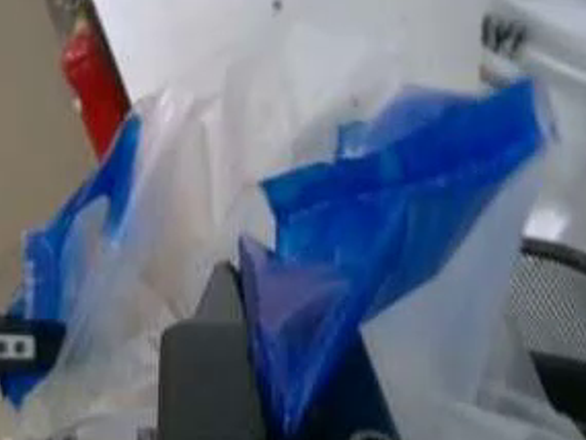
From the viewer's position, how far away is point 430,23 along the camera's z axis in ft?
2.03

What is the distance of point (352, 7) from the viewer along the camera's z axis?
67.6 cm

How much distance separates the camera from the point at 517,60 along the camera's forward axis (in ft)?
1.62

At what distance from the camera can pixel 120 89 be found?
1.09m

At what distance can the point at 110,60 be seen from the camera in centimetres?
108.9

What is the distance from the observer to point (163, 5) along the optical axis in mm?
915

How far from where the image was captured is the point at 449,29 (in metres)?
0.61

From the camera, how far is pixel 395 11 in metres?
0.64

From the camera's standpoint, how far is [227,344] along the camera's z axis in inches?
4.66
